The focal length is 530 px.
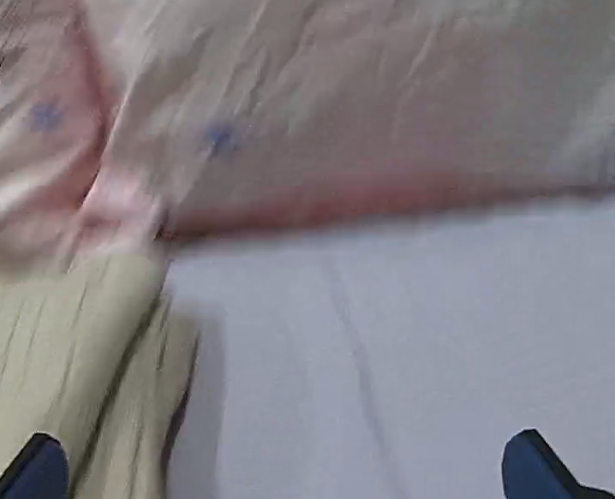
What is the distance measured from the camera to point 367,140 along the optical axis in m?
0.271

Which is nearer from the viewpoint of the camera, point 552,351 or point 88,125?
point 552,351

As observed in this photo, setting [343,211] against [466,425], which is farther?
[343,211]

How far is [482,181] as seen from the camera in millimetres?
290

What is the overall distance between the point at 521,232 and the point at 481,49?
4.02 inches

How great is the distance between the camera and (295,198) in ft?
0.963

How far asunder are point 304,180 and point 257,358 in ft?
0.344

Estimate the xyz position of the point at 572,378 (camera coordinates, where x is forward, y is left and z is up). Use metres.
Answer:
(0.202, -0.115, -0.053)

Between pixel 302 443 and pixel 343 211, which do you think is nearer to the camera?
pixel 302 443

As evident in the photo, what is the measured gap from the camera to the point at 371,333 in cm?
23.3

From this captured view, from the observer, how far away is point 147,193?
290 mm

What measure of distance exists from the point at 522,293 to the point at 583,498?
0.178m

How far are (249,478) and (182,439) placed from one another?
0.034m

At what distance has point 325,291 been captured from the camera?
0.258 m

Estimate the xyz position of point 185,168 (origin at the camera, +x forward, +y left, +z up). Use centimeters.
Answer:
(28.2, 6.6, 4.5)

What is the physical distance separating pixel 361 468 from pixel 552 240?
0.169 meters

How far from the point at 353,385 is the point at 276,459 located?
0.149 ft

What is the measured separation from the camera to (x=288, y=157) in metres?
0.275

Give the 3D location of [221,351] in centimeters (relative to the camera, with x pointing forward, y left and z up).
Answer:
(23.2, 3.9, -4.6)

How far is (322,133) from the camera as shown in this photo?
0.268 meters

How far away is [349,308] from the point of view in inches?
9.75
